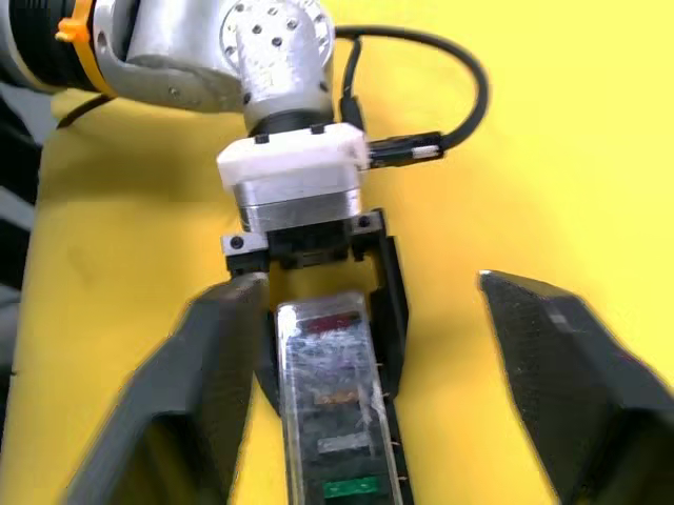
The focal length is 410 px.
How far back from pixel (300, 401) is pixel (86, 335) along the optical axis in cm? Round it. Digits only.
6
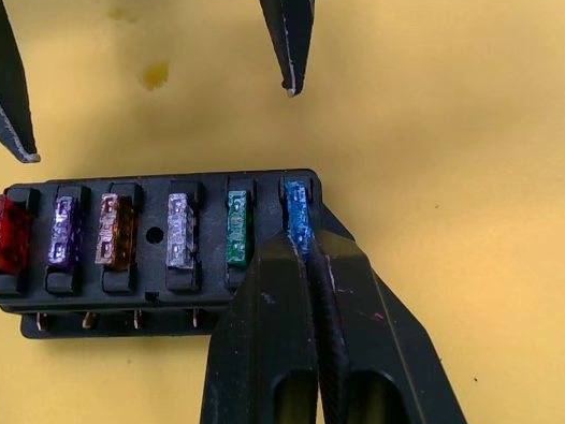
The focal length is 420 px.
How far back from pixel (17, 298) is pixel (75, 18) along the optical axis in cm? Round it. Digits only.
6
